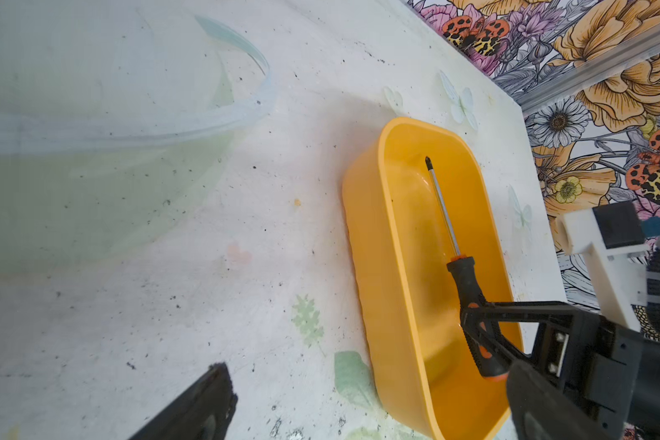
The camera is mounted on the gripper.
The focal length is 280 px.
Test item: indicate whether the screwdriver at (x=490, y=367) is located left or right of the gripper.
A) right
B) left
A)

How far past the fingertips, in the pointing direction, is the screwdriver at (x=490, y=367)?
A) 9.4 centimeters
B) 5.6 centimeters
A)

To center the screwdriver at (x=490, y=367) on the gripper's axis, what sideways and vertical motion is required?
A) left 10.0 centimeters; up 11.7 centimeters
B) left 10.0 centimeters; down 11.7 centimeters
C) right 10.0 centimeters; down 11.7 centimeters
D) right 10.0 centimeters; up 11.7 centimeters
C)

